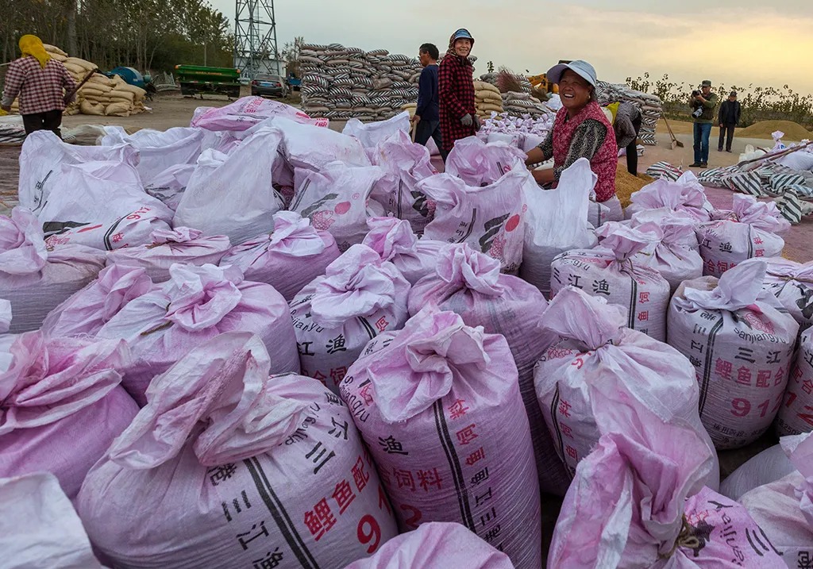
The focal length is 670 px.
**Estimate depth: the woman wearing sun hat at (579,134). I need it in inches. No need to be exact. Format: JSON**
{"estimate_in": 136}

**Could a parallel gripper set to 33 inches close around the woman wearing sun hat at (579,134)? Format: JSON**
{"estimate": true}

